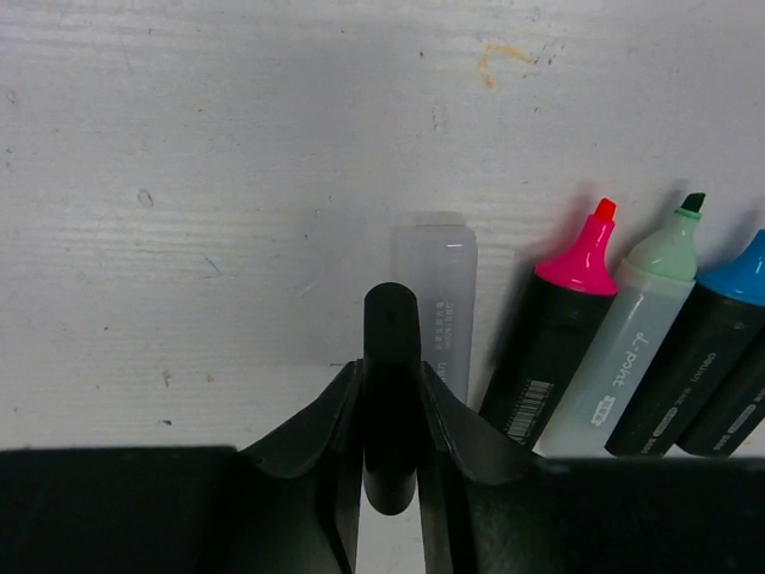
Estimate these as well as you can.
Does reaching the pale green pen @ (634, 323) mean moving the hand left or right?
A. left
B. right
B
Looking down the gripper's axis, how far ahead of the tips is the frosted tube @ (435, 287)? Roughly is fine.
19 mm
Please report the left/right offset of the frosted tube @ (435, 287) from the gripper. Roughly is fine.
right by 16 mm
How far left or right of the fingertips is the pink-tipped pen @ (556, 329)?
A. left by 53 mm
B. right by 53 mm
B
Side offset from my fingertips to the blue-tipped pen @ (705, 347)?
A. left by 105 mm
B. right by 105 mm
B
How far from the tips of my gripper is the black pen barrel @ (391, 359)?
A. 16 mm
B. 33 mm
B
